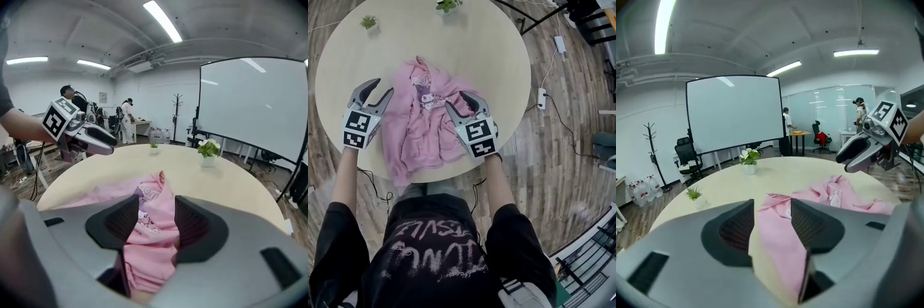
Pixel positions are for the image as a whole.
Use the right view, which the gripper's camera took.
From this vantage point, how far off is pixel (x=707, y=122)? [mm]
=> About 876 mm.
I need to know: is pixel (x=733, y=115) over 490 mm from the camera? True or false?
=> True.
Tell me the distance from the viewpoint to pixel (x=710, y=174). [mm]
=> About 2268 mm.
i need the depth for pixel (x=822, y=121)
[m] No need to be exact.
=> About 2.98 m.
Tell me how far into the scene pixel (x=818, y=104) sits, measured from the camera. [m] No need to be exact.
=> About 2.91 m.
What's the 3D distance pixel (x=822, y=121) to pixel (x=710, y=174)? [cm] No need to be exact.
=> About 412 cm.
